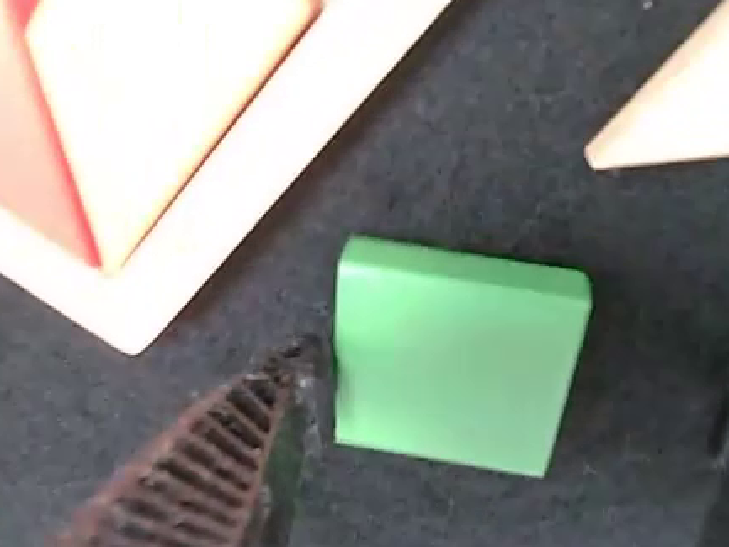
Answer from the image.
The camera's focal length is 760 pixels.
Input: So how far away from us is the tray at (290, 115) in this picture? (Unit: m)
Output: Around 0.098m.
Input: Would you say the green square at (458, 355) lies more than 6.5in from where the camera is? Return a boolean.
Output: false
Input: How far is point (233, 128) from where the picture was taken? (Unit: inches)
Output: Looks like 4.0in.
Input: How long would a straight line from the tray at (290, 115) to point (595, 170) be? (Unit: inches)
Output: Approximately 1.7in.
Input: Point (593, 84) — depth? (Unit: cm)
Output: About 10.0cm from the camera.
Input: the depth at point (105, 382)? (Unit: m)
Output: Roughly 0.138m from the viewpoint.
